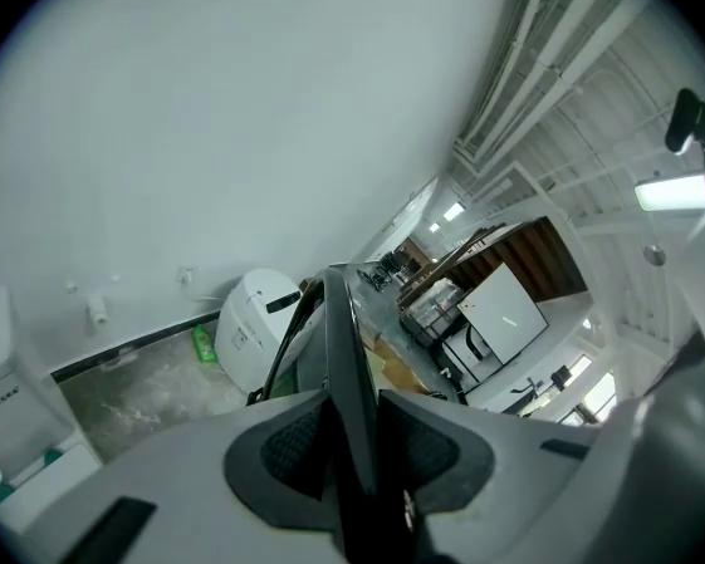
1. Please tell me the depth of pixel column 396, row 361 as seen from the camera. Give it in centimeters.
200.1 centimeters
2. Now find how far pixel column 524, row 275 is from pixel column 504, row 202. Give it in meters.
1.178 meters
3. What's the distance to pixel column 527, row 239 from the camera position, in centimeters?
210.5 centimeters
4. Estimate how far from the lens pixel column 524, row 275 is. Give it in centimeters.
233.8 centimeters
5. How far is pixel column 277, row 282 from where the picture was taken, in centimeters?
94.0 centimeters
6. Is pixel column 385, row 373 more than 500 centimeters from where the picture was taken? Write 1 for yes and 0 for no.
0
